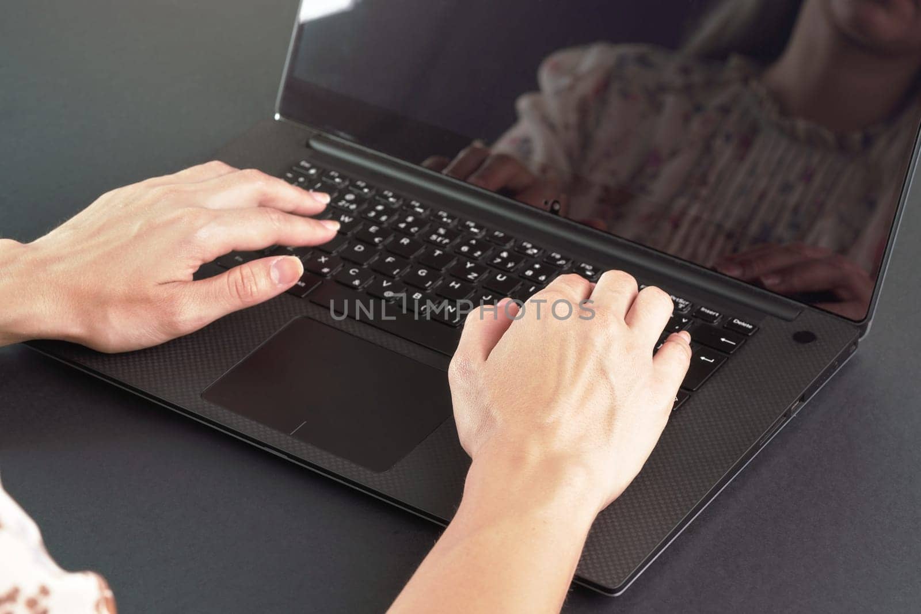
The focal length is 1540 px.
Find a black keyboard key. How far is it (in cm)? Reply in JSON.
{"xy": [391, 319], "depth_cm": 77.5}
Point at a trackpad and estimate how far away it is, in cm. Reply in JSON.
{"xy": [336, 393], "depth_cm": 73.2}
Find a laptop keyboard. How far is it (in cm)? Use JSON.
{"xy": [451, 271], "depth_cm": 80.0}
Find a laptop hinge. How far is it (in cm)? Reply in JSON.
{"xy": [561, 229], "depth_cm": 83.2}
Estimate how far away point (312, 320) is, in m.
0.777
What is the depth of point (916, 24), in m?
0.728
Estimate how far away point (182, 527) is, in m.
0.689
